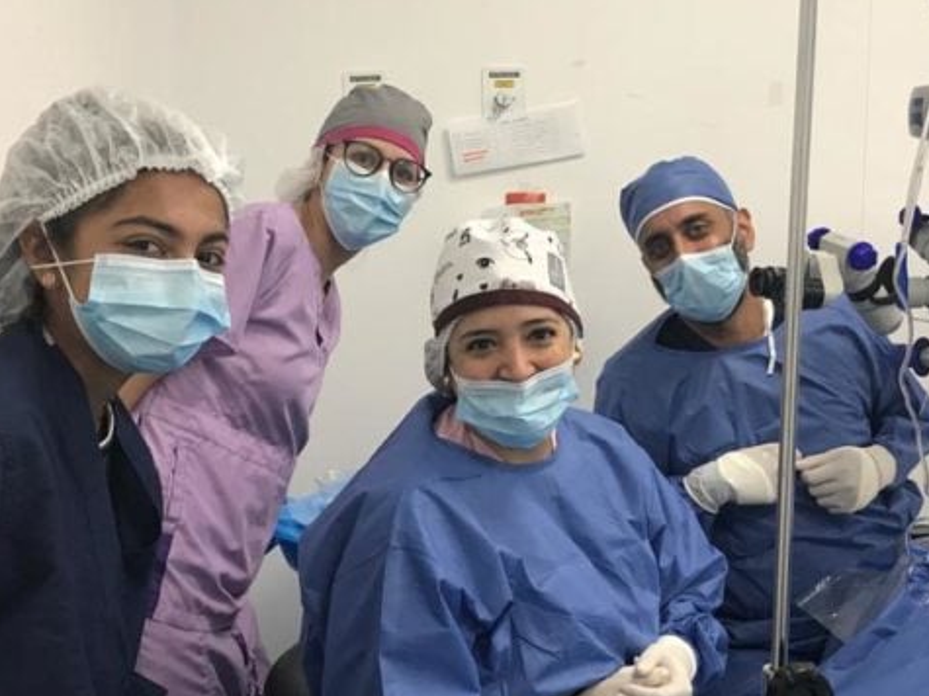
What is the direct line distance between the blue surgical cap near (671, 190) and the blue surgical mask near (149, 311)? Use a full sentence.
The direct distance between the blue surgical cap near (671, 190) and the blue surgical mask near (149, 311) works out to 0.99 m.
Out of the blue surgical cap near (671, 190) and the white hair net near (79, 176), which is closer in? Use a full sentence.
Between the blue surgical cap near (671, 190) and the white hair net near (79, 176), the lens is nearest to the white hair net.
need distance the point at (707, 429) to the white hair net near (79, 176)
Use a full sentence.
The estimated distance from the white hair net near (79, 176) to the point at (707, 429) is 1.05 m.
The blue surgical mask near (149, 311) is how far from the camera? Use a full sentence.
The blue surgical mask near (149, 311) has a depth from the camera of 1.46 m.
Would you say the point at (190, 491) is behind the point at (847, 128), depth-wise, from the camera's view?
No.
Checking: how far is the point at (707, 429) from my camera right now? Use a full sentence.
Along the camera's viewing axis, the point at (707, 429) is 2.17 m out.
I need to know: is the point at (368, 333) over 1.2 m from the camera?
Yes.
